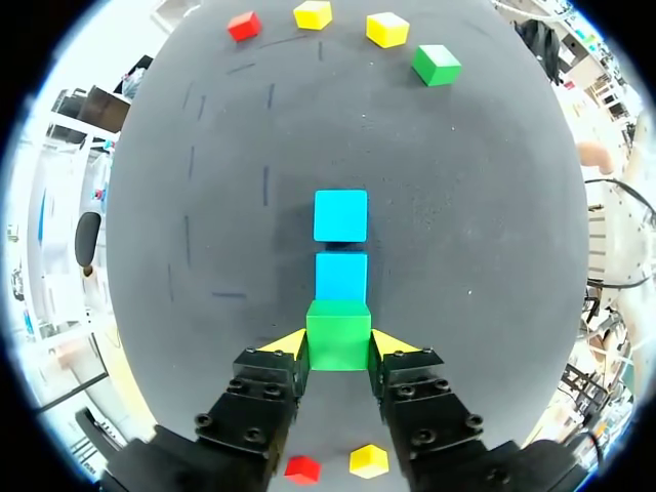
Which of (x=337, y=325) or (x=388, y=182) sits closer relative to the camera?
(x=337, y=325)

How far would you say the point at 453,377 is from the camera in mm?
148

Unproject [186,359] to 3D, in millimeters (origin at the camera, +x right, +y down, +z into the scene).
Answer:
(-165, 118, 169)

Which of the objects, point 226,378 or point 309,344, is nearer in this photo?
point 309,344

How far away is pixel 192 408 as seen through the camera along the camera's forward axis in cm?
17.4

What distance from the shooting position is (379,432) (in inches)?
6.13

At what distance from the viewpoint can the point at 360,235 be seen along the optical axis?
0.396 ft

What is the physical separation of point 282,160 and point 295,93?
0.068 meters

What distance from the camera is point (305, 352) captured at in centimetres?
9.3

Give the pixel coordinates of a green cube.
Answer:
(338, 333)

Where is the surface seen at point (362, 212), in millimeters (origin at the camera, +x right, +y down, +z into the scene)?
(14, -21, 120)

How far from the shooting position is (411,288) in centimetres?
14.9

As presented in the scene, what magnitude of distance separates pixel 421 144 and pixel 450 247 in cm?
8.2

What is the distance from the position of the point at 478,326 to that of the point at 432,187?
12.1 cm

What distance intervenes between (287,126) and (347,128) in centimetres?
4.9

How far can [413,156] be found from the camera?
5.70 inches

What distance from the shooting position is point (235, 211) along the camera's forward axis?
6.18 inches

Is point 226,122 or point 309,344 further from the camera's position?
point 226,122
